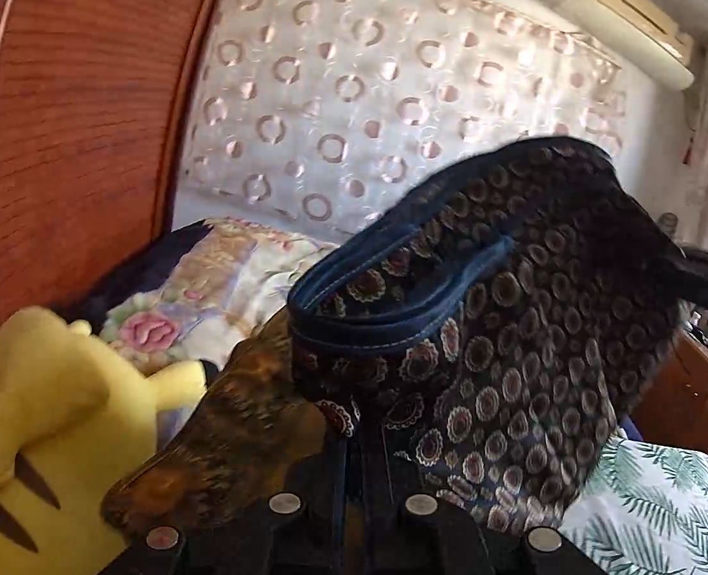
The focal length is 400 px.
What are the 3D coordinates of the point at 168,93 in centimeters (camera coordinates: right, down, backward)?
(-45.1, -49.0, -81.9)

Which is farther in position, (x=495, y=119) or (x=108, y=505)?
(x=495, y=119)

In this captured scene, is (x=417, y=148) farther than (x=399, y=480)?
Yes

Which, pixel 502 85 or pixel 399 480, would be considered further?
pixel 502 85

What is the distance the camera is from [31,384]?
0.244 metres

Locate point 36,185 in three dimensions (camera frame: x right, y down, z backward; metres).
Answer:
(-0.506, -0.182, -0.473)

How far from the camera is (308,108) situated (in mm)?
1725

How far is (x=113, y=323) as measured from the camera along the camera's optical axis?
1.863 feet

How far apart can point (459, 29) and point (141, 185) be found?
1564 millimetres

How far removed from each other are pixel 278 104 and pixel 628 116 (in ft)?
6.006

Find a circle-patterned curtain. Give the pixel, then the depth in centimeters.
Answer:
(377, 92), 169.3 centimeters

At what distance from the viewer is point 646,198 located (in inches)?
71.17

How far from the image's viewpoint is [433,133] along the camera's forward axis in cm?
176.9

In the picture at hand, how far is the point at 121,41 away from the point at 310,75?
1242mm

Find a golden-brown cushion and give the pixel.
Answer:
(236, 445)

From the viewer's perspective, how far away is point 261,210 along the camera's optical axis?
75.47 inches

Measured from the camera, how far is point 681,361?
119.3 centimetres

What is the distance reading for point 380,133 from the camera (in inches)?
69.92

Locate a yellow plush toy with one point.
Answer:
[36,438]

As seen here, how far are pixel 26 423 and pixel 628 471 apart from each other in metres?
0.570

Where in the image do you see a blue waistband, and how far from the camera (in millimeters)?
(364, 333), 99 millimeters
